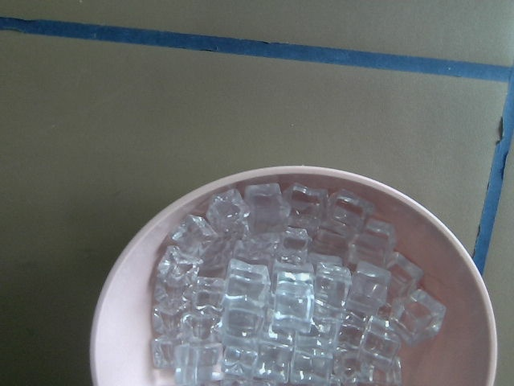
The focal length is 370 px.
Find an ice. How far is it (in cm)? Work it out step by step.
Position in the image: (416, 314)
Endpoints: (395, 326), (442, 305)
Apparent span = √((442 - 395)² + (326 - 305)²) = 51 px
Real span ≈ 3.1 cm
Depth = focal length · real span / apparent span = 370 · 3.1 / 51 = 22.5 cm
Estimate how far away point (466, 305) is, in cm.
19.2
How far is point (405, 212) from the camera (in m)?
0.18
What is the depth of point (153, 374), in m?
0.23
